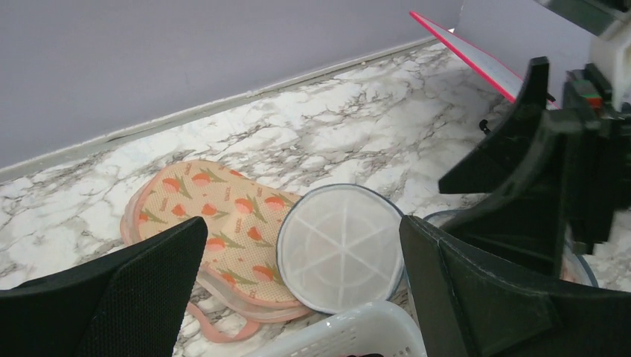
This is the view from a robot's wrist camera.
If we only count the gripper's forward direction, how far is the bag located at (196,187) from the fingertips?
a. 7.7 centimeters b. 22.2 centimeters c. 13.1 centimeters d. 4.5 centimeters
b
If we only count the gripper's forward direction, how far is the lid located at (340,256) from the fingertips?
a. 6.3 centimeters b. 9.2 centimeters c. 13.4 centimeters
b
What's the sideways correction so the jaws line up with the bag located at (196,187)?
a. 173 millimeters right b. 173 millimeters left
b
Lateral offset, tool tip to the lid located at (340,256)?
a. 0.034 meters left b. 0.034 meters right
b
